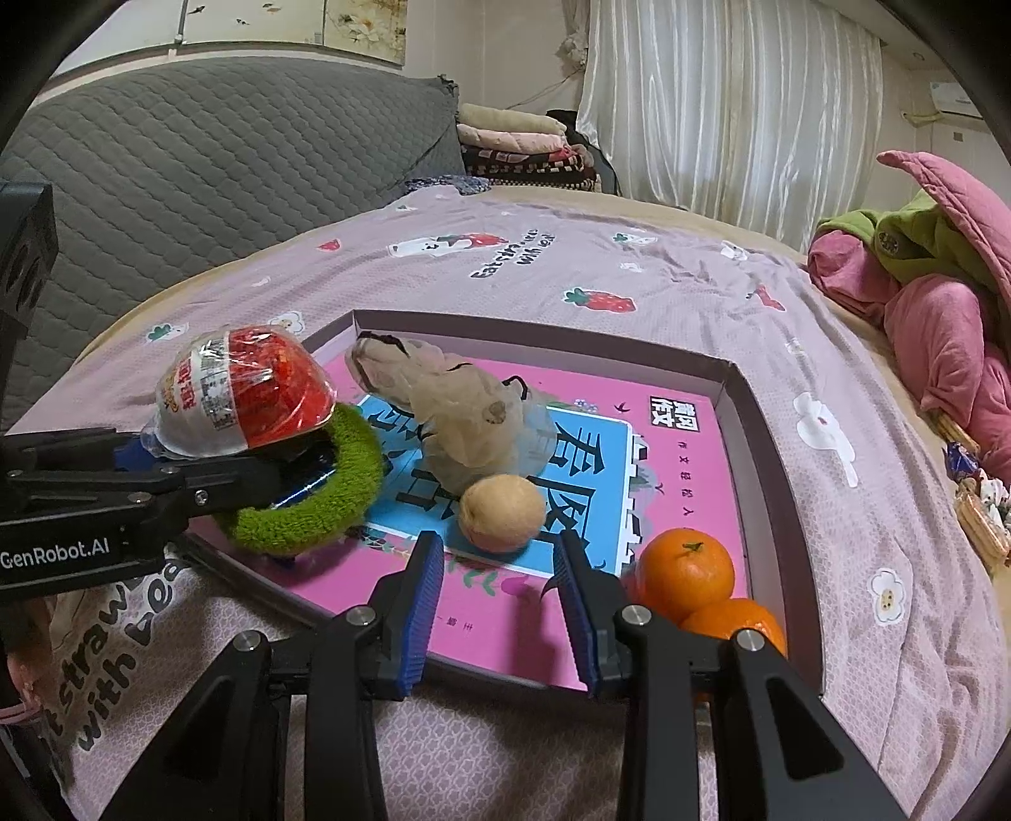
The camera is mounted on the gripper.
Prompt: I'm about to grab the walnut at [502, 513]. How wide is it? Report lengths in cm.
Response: approximately 3.2 cm

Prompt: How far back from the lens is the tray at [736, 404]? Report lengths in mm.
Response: approximately 217 mm

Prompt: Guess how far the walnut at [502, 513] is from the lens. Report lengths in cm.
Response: approximately 13.7 cm

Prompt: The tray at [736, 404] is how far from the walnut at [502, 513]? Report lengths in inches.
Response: approximately 7.0 in

